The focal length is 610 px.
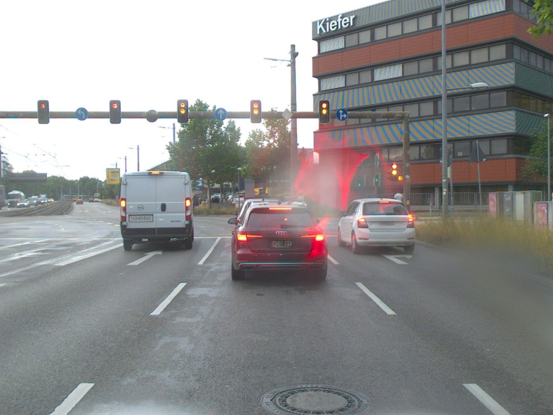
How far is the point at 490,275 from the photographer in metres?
12.0

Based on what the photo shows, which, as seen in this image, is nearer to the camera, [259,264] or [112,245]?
[259,264]

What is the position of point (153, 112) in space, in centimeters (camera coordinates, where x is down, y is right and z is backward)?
(-428, -582, -2891)

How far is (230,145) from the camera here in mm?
60582

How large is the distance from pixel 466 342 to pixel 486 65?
52.2m

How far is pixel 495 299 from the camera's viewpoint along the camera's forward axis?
9219 mm

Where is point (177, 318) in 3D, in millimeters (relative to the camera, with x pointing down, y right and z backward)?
(1308, -1226, -7588)

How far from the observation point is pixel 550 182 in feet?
192

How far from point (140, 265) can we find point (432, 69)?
4997 cm

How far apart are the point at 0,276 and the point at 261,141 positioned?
141 ft

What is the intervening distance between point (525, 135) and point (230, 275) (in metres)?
49.7

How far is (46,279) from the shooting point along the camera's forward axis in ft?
37.2

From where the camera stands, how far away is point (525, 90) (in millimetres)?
54112

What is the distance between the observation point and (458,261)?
46.1ft

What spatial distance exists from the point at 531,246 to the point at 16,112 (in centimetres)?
2396

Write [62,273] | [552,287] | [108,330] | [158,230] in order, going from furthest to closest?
[158,230], [62,273], [552,287], [108,330]

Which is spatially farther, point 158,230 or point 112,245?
point 112,245

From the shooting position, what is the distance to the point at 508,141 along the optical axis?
53400 millimetres

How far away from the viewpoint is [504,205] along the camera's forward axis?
21.1 metres

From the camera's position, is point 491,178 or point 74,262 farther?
point 491,178

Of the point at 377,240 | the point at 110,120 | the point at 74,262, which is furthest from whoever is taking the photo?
the point at 110,120

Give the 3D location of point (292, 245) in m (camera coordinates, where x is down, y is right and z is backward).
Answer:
(0.63, 0.29, -10.64)

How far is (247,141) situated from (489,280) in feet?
140
